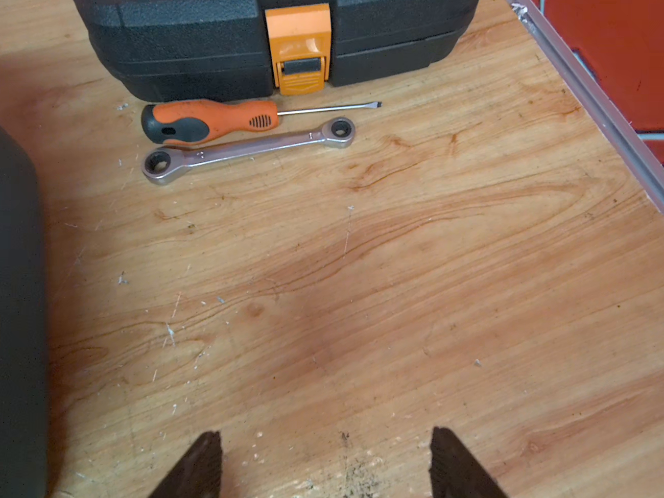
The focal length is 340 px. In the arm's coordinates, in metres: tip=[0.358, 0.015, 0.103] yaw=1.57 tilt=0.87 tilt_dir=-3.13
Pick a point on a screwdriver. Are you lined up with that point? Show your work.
Screwdriver: at (193, 122)
Where the gripper would land if lowered vertically: (331, 433)
Error right in the image ~ -0.087 m
Error up in the image ~ 0.163 m
Image right, in the arm's axes = (cos(yaw), sin(yaw)) = (cos(1.57), sin(1.57)) = (0.001, 1.000)
Image up, in the arm's axes = (-sin(yaw), cos(yaw)) = (-1.000, 0.001)
Move = error right * image right + error up * image up = -0.087 * (0.001, 1.000) + 0.163 * (-1.000, 0.001) = (-0.163, -0.087) m
New position = tip + move = (0.358, 0.015) + (-0.163, -0.087) = (0.195, -0.072) m
Distance to move = sqrt((-0.163)**2 + (-0.087)**2) = 0.185 m
Lined up (within 0.02 m)? 0.185 >= 0.02, so no
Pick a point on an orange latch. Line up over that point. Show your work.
Orange latch: at (299, 26)
Where the gripper would land if lowered vertically: (331, 433)
Error right in the image ~ -0.019 m
Error up in the image ~ 0.198 m
Image right, in the arm's axes = (cos(yaw), sin(yaw)) = (cos(1.57), sin(1.57)) = (0.001, 1.000)
Image up, in the arm's axes = (-sin(yaw), cos(yaw)) = (-1.000, 0.001)
Move = error right * image right + error up * image up = -0.019 * (0.001, 1.000) + 0.198 * (-1.000, 0.001) = (-0.198, -0.019) m
New position = tip + move = (0.358, 0.015) + (-0.198, -0.019) = (0.160, -0.004) m
Distance to move = sqrt((-0.198)**2 + (-0.019)**2) = 0.199 m
Lined up before moving (within 0.02 m)? 0.199 >= 0.02, so no
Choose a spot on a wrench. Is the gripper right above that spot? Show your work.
Wrench: at (166, 162)
Where the gripper would land if lowered vertically: (331, 433)
Error right in the image ~ -0.107 m
Error up in the image ~ 0.146 m
Image right, in the arm's axes = (cos(yaw), sin(yaw)) = (cos(1.57), sin(1.57)) = (0.001, 1.000)
Image up, in the arm's axes = (-sin(yaw), cos(yaw)) = (-1.000, 0.001)
Move = error right * image right + error up * image up = -0.107 * (0.001, 1.000) + 0.146 * (-1.000, 0.001) = (-0.146, -0.107) m
New position = tip + move = (0.358, 0.015) + (-0.146, -0.107) = (0.212, -0.092) m
Distance to move = sqrt((-0.146)**2 + (-0.107)**2) = 0.181 m
Lined up (within 0.02 m)? 0.181 >= 0.02, so no
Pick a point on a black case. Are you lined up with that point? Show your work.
Black case: at (169, 11)
Where the gripper would land if lowered vertically: (331, 433)
Error right in the image ~ -0.087 m
Error up in the image ~ 0.193 m
Image right, in the arm's axes = (cos(yaw), sin(yaw)) = (cos(1.57), sin(1.57)) = (0.001, 1.000)
Image up, in the arm's axes = (-sin(yaw), cos(yaw)) = (-1.000, 0.001)
Move = error right * image right + error up * image up = -0.087 * (0.001, 1.000) + 0.193 * (-1.000, 0.001) = (-0.193, -0.087) m
New position = tip + move = (0.358, 0.015) + (-0.193, -0.087) = (0.165, -0.072) m
Distance to move = sqrt((-0.193)**2 + (-0.087)**2) = 0.212 m
Lined up (within 0.02 m)? 0.212 >= 0.02, so no
